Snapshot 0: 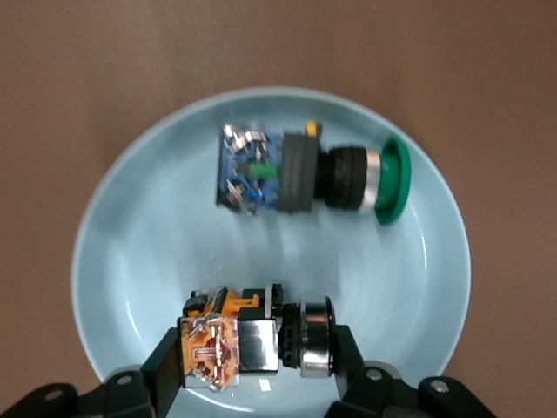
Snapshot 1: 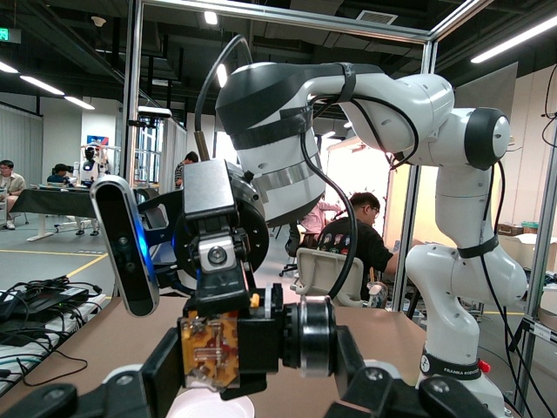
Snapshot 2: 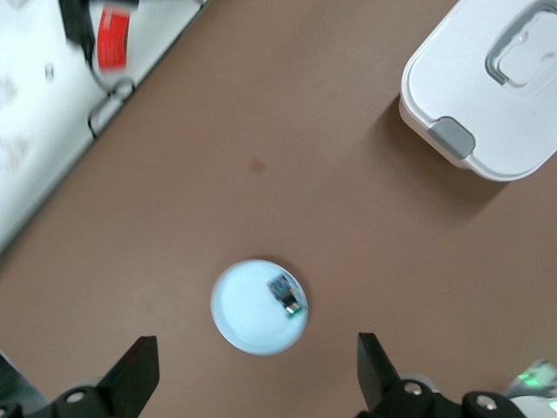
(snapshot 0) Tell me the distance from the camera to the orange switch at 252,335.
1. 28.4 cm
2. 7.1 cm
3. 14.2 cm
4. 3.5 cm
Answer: 3
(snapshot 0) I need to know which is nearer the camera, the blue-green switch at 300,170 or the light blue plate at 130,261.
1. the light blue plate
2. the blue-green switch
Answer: 2
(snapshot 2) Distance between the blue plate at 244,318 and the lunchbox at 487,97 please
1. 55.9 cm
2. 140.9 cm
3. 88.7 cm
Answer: 1
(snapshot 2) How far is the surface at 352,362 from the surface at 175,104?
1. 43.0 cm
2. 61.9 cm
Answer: 2
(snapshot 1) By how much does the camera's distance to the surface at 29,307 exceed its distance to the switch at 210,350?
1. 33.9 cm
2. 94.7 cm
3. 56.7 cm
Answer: 2
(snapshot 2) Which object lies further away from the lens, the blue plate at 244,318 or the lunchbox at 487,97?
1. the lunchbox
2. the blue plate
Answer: 2
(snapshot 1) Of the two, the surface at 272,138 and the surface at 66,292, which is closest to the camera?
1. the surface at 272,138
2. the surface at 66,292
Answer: 1
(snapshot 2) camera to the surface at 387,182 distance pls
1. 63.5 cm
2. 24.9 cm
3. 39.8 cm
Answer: 1
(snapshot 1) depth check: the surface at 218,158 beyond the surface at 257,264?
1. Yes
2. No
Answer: 2
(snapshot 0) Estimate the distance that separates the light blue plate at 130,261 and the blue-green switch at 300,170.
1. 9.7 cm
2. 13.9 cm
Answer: 1
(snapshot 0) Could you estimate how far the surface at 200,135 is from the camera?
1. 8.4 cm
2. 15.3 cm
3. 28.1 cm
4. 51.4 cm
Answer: 2
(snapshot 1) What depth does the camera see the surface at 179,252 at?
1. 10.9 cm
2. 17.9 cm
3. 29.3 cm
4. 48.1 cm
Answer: 2
